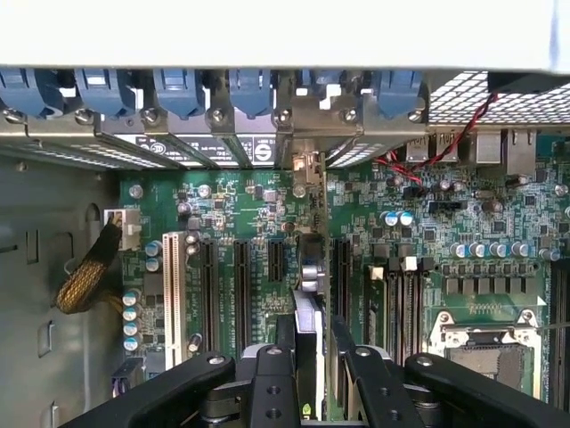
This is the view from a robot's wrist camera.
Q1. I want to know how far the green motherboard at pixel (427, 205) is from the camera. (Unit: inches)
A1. 8.7 in, roughly.

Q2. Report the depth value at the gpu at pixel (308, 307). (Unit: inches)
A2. Its depth is about 5.7 in.

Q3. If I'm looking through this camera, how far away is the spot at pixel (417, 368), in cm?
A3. The spot at pixel (417, 368) sits about 9.9 cm away.

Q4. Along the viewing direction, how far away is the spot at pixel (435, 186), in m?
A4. 0.218 m, roughly.

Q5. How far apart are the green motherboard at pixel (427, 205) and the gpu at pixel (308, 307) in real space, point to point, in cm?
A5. 12.0 cm or so.

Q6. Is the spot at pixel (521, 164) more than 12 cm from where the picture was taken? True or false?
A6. true

